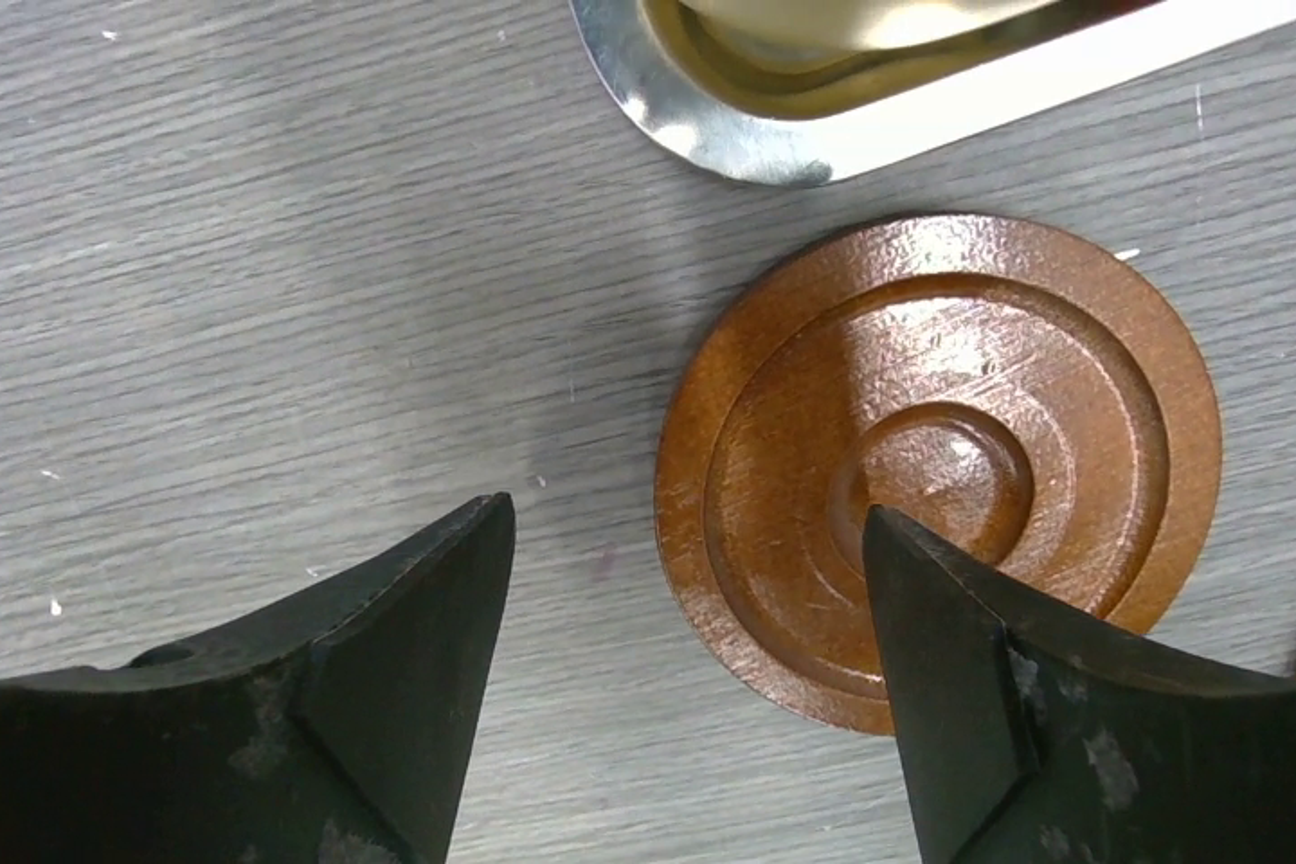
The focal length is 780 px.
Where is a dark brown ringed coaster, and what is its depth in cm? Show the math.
Position in the image: (949, 373)
Edge pixels: (665, 564), (1198, 350)
Span in pixels = √((1198 − 665)² + (564 − 350)²) = 574 px
Physical span ≈ 10.8 cm
Depth = focal length × physical span ÷ span in pixels = 780 × 10.8 ÷ 574 = 14.7 cm
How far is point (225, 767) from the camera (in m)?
0.061
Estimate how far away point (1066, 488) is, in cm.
15.2
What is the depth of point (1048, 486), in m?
0.152
